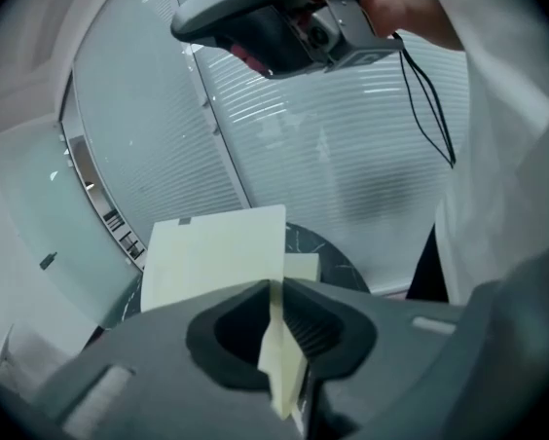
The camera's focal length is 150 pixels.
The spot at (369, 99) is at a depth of 32.1 centimetres.
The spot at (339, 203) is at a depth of 53.8 centimetres.
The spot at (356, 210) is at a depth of 54.2 centimetres.
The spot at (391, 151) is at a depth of 39.4 centimetres.
